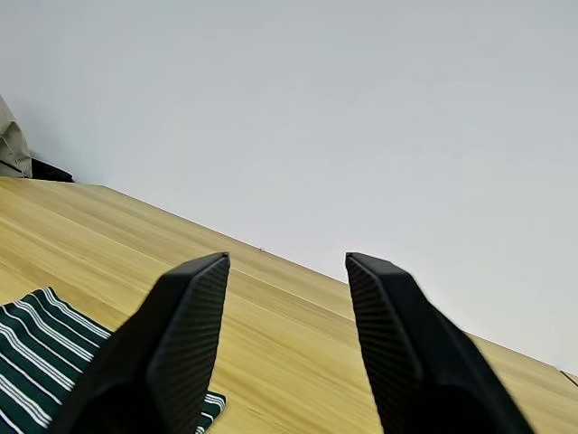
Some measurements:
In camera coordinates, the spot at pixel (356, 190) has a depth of 734 mm.
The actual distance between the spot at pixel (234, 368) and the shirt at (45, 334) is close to 220 mm.
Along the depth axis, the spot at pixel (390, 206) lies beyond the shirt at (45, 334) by 404 mm.
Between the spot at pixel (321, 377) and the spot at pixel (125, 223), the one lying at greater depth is the spot at pixel (125, 223).
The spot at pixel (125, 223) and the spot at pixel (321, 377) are 620 mm apart.
